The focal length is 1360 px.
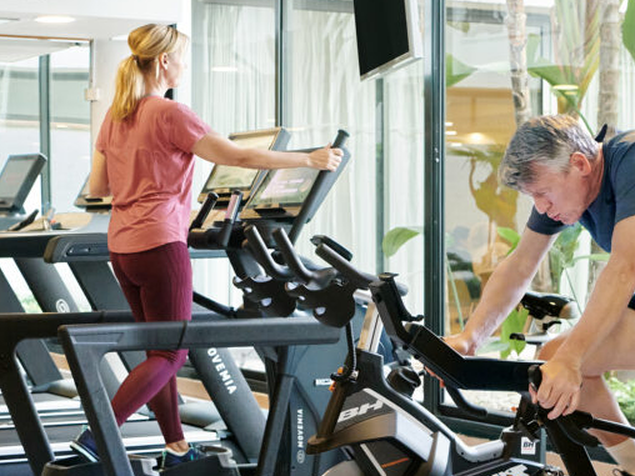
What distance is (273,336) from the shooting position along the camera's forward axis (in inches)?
166

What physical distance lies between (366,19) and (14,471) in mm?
2470

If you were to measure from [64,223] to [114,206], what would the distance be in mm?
1702

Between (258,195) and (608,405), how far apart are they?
1.69 m

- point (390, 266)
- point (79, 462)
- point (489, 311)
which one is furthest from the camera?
point (390, 266)

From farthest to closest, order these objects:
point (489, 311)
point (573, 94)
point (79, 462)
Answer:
point (573, 94), point (79, 462), point (489, 311)

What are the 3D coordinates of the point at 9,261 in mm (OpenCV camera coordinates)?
(-1650, 127, 7215)

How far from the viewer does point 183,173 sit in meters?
4.45

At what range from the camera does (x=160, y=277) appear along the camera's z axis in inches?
173

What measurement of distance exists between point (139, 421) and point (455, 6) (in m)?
2.41

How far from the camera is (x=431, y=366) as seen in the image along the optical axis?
10.7 feet

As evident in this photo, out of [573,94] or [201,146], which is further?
[573,94]

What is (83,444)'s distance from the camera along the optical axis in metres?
4.44

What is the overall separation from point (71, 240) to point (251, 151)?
3.25 feet

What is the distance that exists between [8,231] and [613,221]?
3.67 m

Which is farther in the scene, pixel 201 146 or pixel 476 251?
pixel 476 251

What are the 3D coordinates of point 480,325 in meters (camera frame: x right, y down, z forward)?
(0.41, 0.22, 3.45)

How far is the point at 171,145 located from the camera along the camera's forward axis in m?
4.39

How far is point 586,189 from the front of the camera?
3.26 m

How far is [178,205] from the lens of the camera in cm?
444

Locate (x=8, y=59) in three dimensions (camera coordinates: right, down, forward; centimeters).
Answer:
(-168, -97, 732)

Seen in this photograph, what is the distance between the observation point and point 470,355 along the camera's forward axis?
3.45 meters
